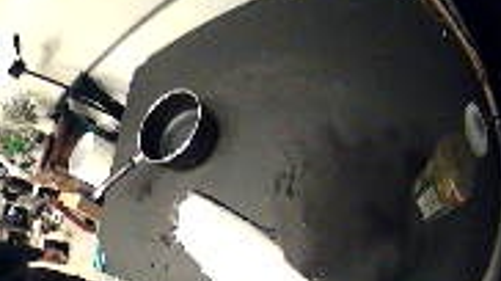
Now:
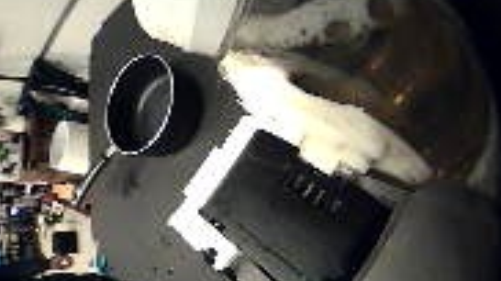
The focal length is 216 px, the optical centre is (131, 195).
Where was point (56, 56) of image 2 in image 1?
[99, 75]
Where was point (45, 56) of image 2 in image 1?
[90, 72]
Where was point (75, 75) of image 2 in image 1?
[111, 96]
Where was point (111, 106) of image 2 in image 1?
[146, 121]
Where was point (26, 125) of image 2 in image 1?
[54, 128]
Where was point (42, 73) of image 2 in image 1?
[83, 85]
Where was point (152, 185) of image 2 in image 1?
[164, 197]
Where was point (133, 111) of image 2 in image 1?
[161, 131]
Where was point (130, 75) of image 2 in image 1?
[166, 102]
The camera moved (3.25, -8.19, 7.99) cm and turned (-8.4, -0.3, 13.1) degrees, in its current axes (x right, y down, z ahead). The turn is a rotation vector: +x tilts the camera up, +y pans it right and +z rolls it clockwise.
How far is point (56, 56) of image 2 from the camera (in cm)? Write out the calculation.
In image 1: (99, 75)
Lens distortion: too large to triangulate
Depth by eye: about 86.5 cm
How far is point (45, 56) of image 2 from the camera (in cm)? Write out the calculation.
In image 1: (90, 72)
Lens distortion: too large to triangulate
Depth by eye: about 84.8 cm
